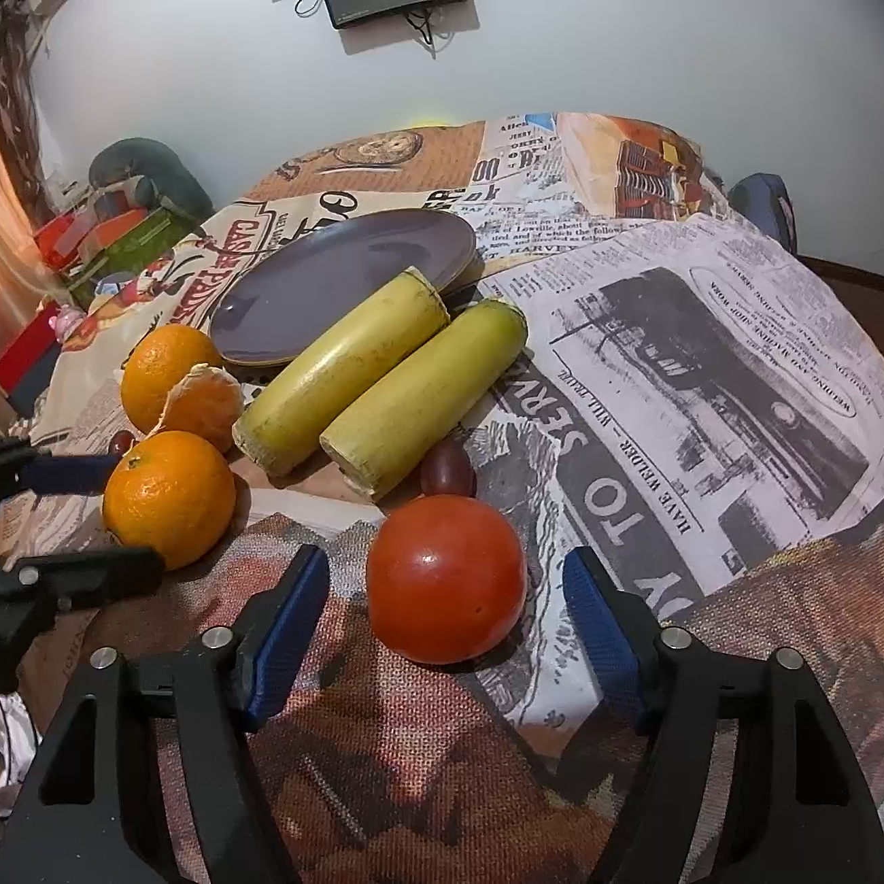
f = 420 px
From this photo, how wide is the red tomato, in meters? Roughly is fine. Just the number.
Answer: 0.04
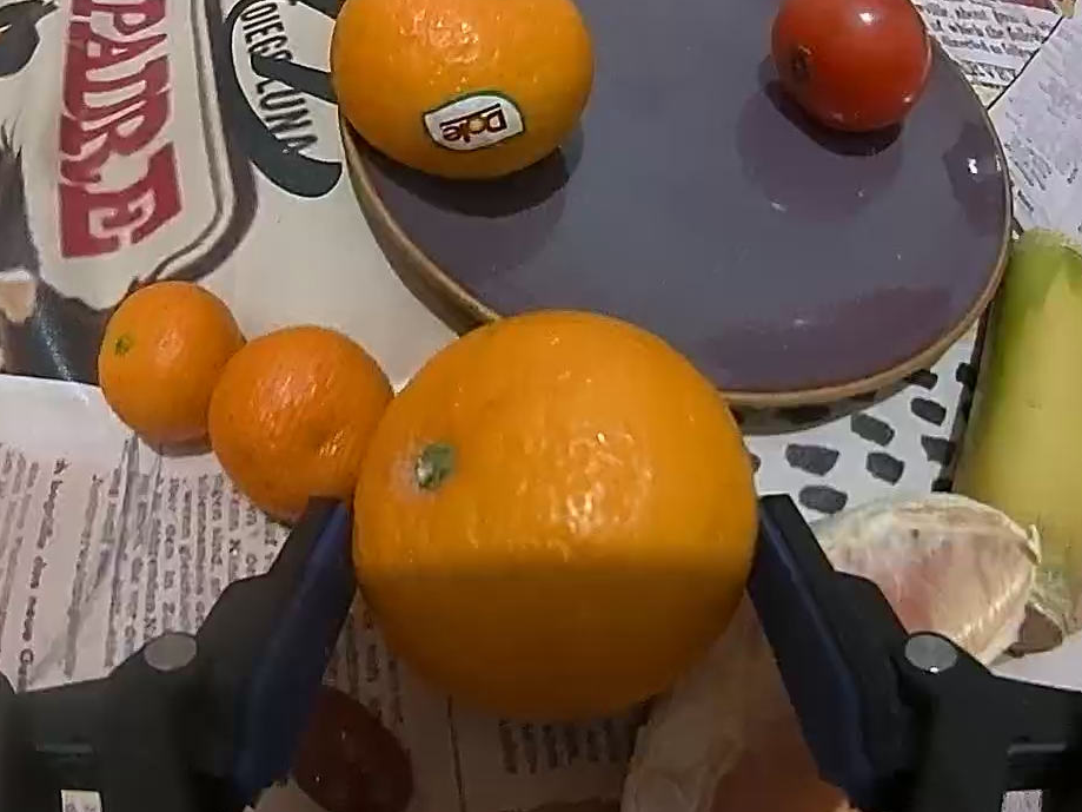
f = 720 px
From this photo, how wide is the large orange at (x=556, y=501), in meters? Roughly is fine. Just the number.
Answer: 0.06
